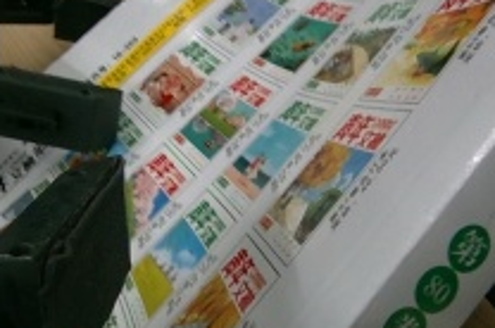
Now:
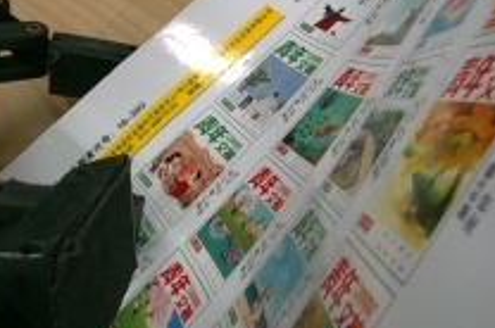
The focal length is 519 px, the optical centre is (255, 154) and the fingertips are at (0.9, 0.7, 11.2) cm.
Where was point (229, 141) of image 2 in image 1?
[209, 59]
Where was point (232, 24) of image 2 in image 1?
out of view
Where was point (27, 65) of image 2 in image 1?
[37, 11]
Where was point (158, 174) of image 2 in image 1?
[147, 92]
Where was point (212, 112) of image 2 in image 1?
[195, 38]
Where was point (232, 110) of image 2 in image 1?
[212, 35]
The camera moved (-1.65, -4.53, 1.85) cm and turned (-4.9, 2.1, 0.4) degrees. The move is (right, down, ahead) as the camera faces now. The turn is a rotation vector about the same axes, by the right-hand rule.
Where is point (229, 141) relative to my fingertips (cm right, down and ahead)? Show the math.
Match in image 1: (209, 59)
Lens distortion: small
Corrected for the turn = (209, 59) rotated by (4.9, -2.1, -0.4) degrees = (188, 12)
Parallax in y = 12 - 141 = -129 px
Pixels from centre = 12 - 154 = -142 px
Depth = (focal length × move down - pixels from centre × move ahead) / parallax = (519 × (-4.53) - (-142) × 1.85) / (-129) = (-2351.07 - (-262.7)) / (-129) = -2088.37 / (-129) = 16.2 cm
Right of the camera = (x - centre x) × depth / focal length = (229 - 255) × 16.2 / 519 = -0.8 cm
Down from the camera = (y - centre y) × depth / focal length = (141 - 154) × 16.2 / 519 = -0.4 cm
From the fingertips = (right, down, depth) - fingertips = (-0.8, -0.4, 16.2) - (0.9, 0.7, 11.2) = (-1.7, -1.1, 5.0) cm
Is that point where the fingertips would close? no
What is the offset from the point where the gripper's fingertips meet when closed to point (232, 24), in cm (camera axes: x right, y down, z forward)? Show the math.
Match in image 1: out of view, so can't triangulate
Estimated depth ≈ 18.6 cm
Right of the camera = (x - centre x) × depth / focal length = (232 - 255) × 18.6 / 519 = -0.8 cm
Down from the camera = (y - centre y) × depth / focal length = (24 - 154) × 18.6 / 519 = -4.7 cm
From the fingertips = (right, down, depth) - fingertips = (-0.8, -4.7, 18.6) - (0.9, 0.7, 11.2) = (-1.7, -5.4, 7.4) cm
Is that point where the fingertips would close? no
